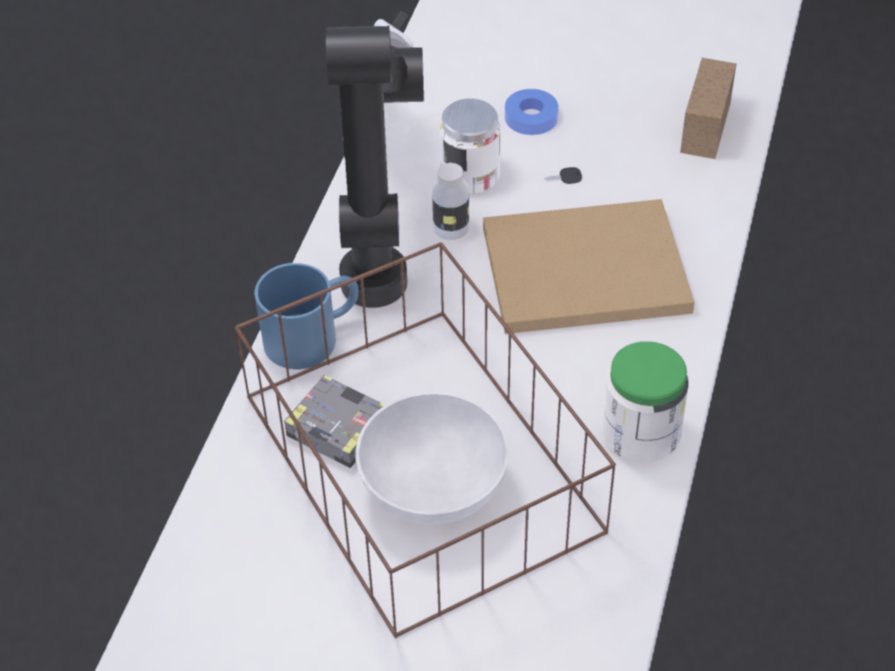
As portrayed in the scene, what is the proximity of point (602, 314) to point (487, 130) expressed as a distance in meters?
0.27

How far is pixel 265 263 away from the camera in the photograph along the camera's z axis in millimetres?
2750

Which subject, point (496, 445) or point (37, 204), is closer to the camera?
point (496, 445)

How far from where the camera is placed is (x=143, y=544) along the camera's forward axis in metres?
2.37

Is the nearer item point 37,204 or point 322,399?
point 322,399

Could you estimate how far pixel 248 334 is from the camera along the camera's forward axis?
2.64m

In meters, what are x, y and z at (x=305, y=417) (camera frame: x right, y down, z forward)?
(-0.154, 0.088, 1.712)

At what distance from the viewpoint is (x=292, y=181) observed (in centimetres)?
288.6

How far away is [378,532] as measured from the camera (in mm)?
1647

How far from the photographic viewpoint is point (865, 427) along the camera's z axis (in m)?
2.49

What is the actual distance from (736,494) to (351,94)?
104.4 cm

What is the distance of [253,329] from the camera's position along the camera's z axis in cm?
264.9

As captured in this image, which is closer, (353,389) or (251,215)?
(353,389)

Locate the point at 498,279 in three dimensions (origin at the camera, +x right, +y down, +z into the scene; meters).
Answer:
(0.060, -0.066, 1.853)

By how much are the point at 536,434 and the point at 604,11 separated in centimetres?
75.7

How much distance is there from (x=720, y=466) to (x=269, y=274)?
37.61 inches

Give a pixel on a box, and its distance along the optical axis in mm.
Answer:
[333,418], 1710 mm

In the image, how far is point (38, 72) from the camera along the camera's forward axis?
10.176 ft
